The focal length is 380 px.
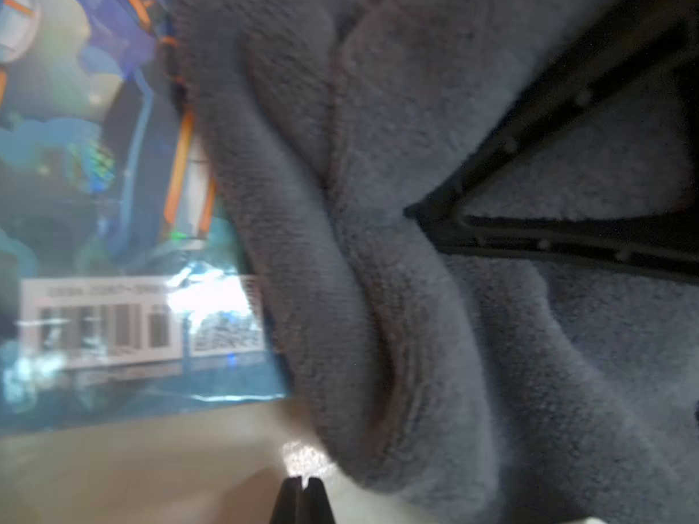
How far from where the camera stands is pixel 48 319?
7.4 centimetres

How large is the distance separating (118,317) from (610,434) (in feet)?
0.384

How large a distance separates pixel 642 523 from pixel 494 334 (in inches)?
1.99

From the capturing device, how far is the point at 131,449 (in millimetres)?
83

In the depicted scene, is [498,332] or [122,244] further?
[498,332]

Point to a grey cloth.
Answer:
(415, 326)

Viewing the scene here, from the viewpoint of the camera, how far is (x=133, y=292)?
0.271 feet

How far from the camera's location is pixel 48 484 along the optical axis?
0.244 feet

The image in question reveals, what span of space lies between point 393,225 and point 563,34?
0.044 m

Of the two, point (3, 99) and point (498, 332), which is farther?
point (498, 332)

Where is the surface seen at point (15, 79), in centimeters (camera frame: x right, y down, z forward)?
(-7.3, -3.7, 7.6)

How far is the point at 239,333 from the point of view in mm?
94

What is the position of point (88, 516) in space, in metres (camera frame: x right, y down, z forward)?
(-0.058, 0.053, 0.077)

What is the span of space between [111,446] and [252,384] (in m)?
0.034

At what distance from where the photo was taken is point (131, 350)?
8.2cm

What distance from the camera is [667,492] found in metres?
0.097

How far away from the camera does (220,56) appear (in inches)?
3.48
